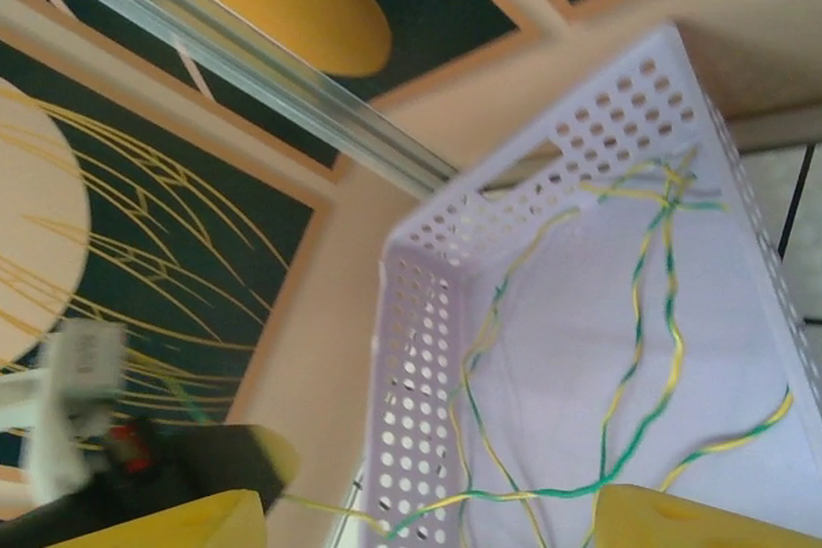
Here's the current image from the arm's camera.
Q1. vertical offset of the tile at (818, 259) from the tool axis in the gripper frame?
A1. The gripper should go 20 mm down.

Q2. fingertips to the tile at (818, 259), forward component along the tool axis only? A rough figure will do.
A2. Approximately 182 mm.

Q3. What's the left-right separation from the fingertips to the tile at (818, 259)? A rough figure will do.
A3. Should be 196 mm right.

